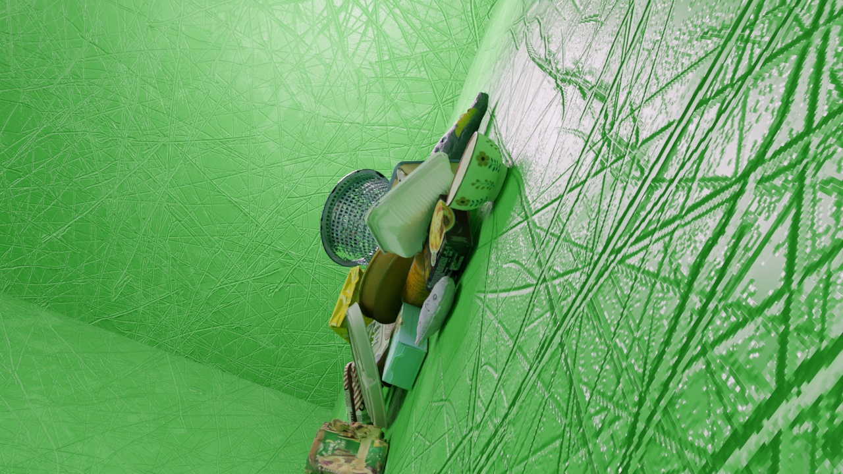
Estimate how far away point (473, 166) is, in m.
0.826
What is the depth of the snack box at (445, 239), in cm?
92.5
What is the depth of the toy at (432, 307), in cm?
88.3
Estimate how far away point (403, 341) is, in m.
0.991
